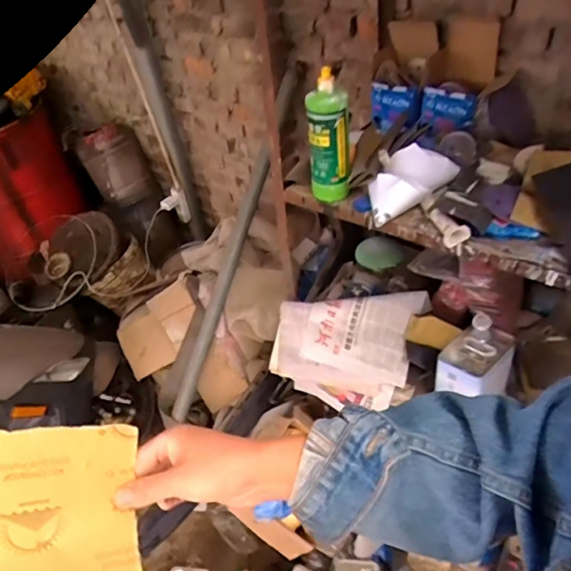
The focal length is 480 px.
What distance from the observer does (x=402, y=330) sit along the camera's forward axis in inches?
48.10

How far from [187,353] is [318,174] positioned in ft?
2.394

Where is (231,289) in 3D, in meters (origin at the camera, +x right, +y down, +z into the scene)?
(-0.166, 0.011, 1.483)

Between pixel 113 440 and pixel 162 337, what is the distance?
1140 mm

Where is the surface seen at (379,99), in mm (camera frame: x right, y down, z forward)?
(248, -493, 1276)

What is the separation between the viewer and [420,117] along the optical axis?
1.216m

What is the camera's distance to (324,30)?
4.616 ft

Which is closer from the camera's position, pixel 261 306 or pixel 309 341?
pixel 309 341

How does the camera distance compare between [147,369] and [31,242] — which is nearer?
[147,369]

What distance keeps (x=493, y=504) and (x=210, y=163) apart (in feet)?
5.391

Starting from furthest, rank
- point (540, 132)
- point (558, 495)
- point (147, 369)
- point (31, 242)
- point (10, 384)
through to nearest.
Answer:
point (31, 242), point (147, 369), point (540, 132), point (10, 384), point (558, 495)

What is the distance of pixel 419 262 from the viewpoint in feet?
4.031

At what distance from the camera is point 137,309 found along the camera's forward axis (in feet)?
5.312

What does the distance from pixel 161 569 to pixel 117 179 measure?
153.3 centimetres

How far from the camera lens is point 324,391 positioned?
4.122 ft

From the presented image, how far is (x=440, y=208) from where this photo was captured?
910 mm

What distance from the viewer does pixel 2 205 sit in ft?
6.767

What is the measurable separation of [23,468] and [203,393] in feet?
3.962

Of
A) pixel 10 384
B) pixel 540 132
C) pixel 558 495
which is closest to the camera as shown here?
pixel 558 495

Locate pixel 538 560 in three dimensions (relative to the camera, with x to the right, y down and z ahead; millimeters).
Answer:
(183, 199, 349)

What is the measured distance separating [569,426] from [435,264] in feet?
2.970

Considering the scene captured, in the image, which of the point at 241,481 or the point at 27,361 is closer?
the point at 241,481

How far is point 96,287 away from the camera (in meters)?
1.919
